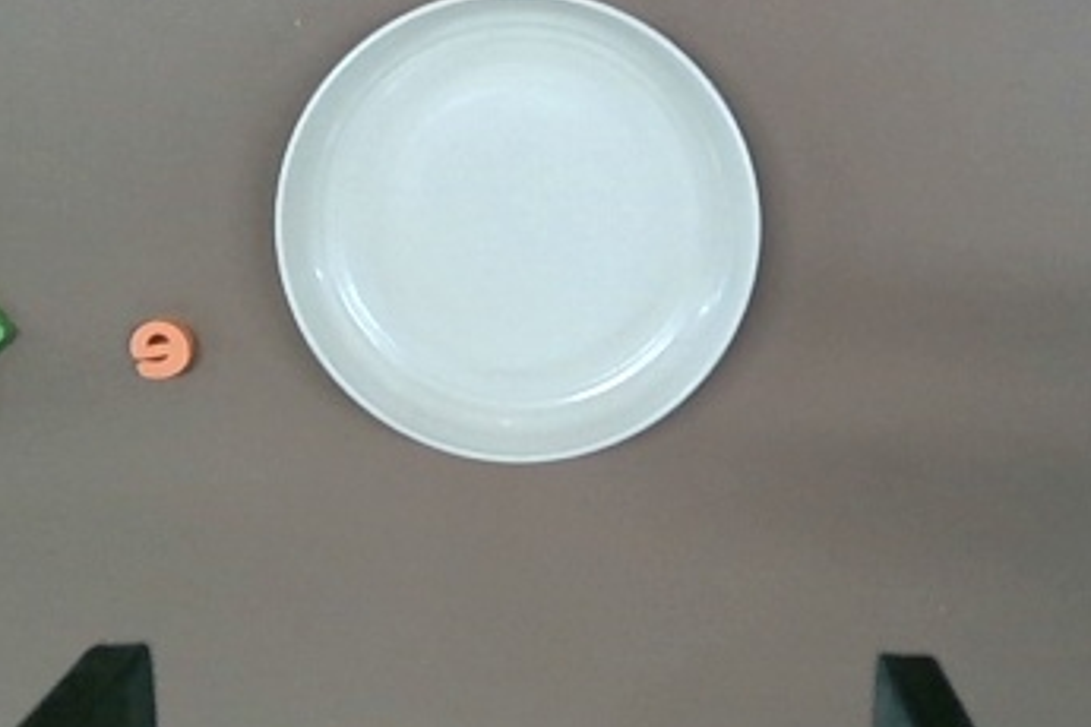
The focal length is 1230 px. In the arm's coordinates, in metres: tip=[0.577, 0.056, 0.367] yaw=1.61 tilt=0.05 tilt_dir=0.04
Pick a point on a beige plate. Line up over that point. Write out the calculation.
Beige plate: pixel (520, 222)
Spot straight below the gripper: (571, 235)
Gap right in the picture: about -0.022 m
Gap up in the picture: about 0.006 m
Picture right, in the arm's axes = (cos(yaw), sin(yaw)) = (cos(1.61), sin(1.61)) = (-0.039, 0.999)
Picture up, in the arm's axes = (-sin(yaw), cos(yaw)) = (-0.999, -0.039)
Move = gap right * picture right + gap up * picture up = -0.022 * (-0.039, 0.999) + 0.006 * (-0.999, -0.039) = (-0.005, -0.022) m
Goal = tip + move = (0.577, 0.056) + (-0.005, -0.022) = (0.572, 0.034) m
Length of the move = sqrt((-0.005)^2 + (-0.022)^2) = 0.023 m
Lined up before moving (within 0.02 m)? 0.023 >= 0.02, so no
